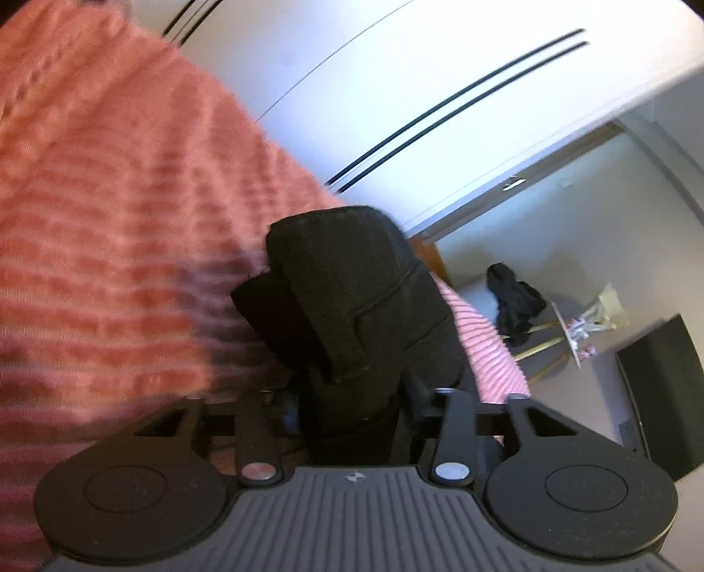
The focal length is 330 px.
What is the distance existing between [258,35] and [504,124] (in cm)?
95.8

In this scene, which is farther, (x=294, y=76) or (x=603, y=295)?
(x=603, y=295)

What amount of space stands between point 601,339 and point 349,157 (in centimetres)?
186.1

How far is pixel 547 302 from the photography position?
198.4 centimetres

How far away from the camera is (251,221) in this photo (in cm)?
22.8

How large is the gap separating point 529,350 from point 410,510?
1891 millimetres

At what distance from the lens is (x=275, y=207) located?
0.867 feet

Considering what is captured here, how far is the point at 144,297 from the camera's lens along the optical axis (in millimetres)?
131

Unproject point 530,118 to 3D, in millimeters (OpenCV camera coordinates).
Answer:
(709, -738, 1056)

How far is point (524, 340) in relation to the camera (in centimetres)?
191.3

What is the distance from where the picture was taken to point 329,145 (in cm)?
109.0

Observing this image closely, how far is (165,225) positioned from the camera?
6.14 inches

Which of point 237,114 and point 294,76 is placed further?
point 294,76

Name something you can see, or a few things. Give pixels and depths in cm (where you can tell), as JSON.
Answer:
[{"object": "bedspread", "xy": [110, 219], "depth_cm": 12.7}, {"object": "black pants", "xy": [347, 290]}, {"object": "white wardrobe", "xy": [418, 110], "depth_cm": 101.3}]

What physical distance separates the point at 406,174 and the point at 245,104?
0.678 m

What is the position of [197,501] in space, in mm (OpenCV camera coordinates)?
(-30, 38, 48)

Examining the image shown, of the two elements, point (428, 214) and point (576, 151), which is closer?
point (428, 214)

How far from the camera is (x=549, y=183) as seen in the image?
2299 millimetres
